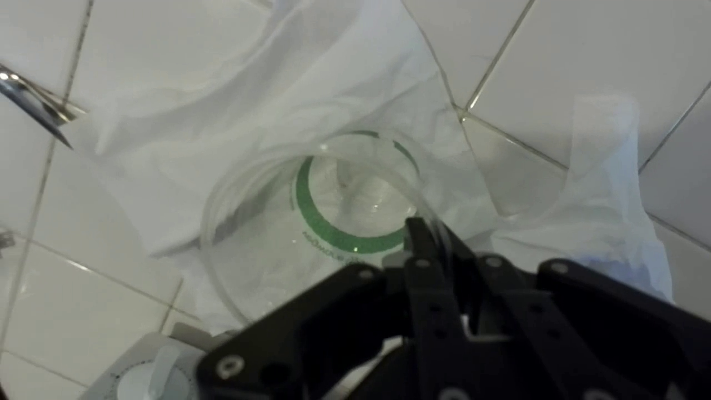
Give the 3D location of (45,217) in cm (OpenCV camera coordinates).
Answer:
(-22.3, 1.1, 29.1)

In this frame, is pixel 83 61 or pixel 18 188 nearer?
pixel 83 61

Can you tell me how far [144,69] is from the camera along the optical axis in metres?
0.251

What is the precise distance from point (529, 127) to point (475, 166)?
3.8 cm

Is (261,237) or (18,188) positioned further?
(18,188)

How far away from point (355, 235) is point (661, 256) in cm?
16.9

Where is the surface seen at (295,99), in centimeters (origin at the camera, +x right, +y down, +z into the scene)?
(-3.6, -6.0, 24.0)

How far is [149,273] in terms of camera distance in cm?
30.0

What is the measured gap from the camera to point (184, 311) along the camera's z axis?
0.308 m

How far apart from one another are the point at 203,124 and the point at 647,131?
264 millimetres

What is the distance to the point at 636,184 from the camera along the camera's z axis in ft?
0.763

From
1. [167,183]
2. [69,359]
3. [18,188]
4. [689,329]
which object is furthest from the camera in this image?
[69,359]

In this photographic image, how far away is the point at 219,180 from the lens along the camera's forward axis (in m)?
0.247

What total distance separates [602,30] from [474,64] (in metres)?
0.070

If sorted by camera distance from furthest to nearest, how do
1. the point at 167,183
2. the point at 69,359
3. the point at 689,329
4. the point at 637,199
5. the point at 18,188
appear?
the point at 69,359 > the point at 18,188 > the point at 167,183 > the point at 637,199 > the point at 689,329

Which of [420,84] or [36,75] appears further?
[36,75]

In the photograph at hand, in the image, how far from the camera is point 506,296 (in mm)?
102

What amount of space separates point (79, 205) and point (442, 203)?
0.818 feet

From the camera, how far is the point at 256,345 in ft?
0.297

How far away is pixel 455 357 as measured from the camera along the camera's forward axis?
79 mm

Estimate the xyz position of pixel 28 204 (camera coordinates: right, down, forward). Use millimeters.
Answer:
(-233, 2, 289)

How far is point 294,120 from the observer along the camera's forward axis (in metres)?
0.241

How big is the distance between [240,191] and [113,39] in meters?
0.120
